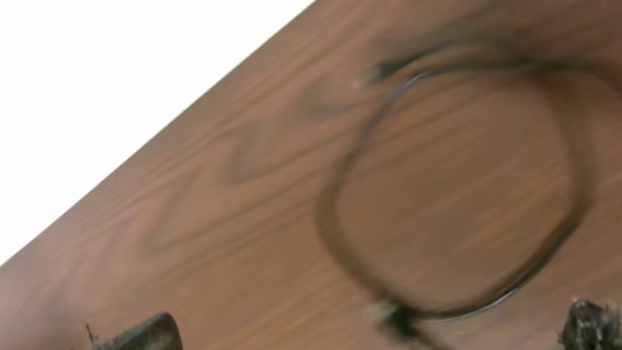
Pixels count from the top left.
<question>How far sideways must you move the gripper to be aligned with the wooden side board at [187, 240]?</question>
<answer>17.1 centimeters left</answer>
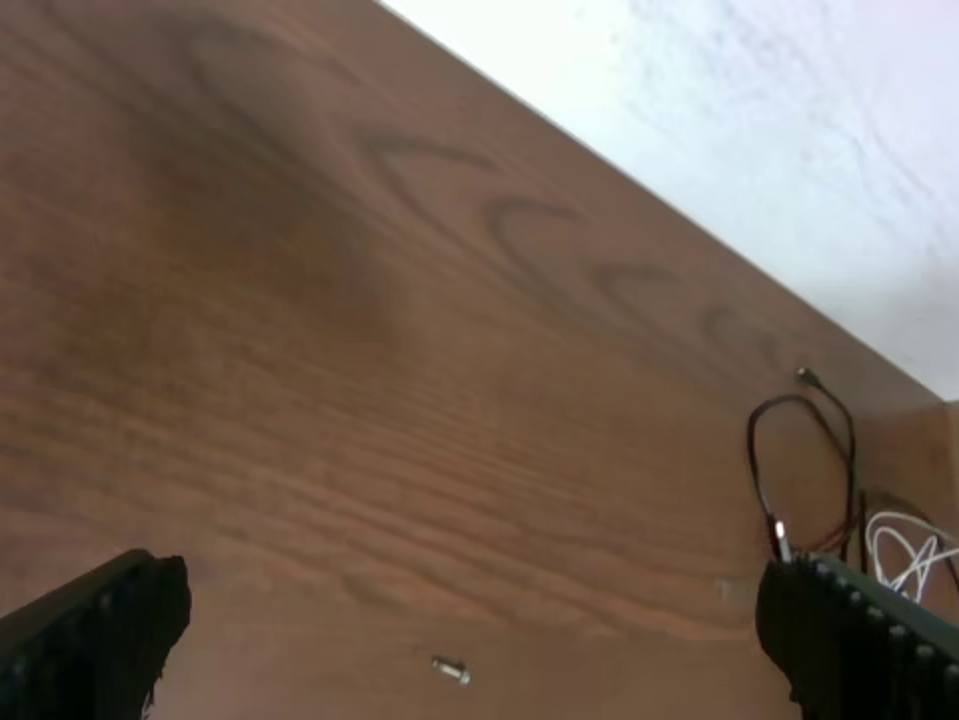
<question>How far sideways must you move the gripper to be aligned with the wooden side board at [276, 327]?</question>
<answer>9.9 centimeters left</answer>
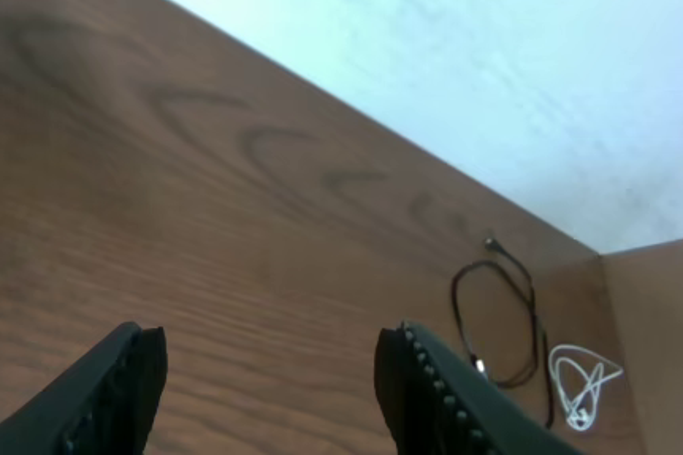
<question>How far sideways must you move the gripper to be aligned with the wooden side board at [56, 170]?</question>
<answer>14.3 centimeters left</answer>
